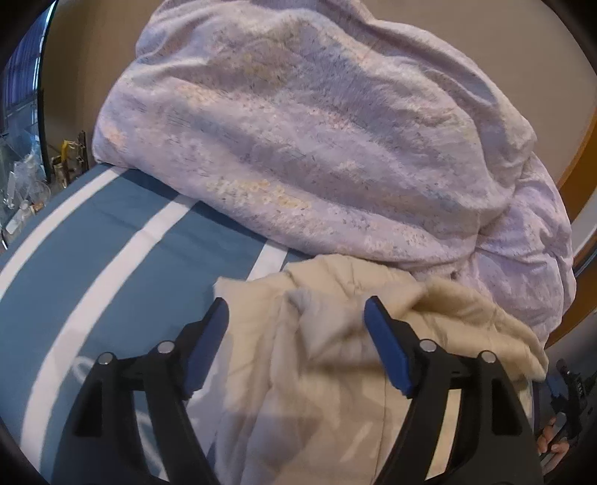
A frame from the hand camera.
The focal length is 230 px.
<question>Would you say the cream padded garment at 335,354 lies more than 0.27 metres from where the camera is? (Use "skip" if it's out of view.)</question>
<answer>no</answer>
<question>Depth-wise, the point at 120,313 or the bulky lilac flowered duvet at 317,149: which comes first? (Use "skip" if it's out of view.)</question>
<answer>point at 120,313</answer>
